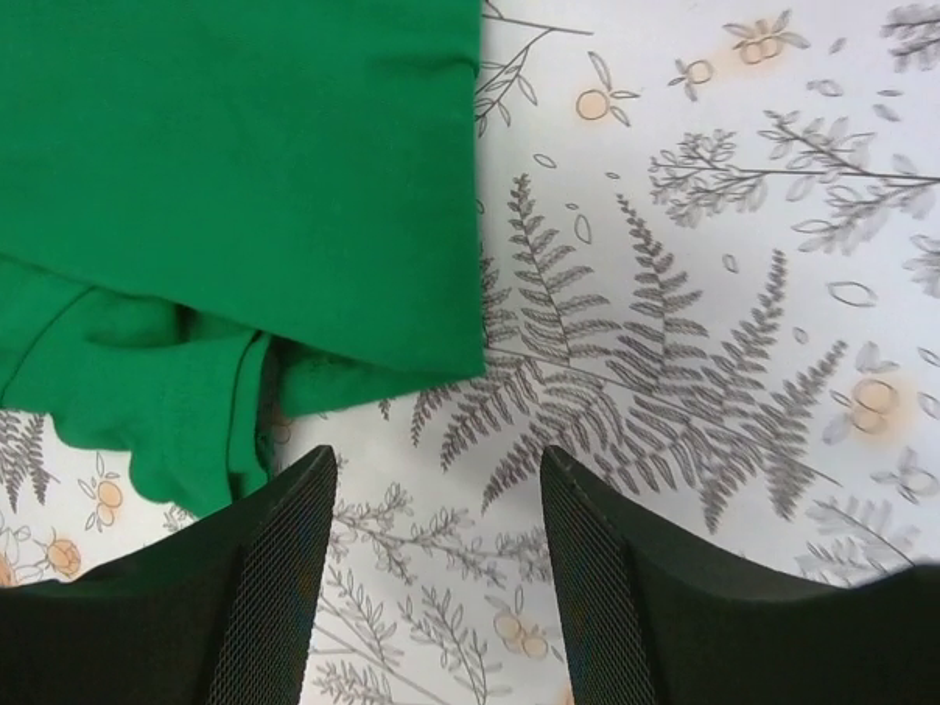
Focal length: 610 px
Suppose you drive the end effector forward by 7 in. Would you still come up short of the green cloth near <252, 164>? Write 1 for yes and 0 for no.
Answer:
0
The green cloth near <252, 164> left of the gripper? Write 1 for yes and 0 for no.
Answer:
1
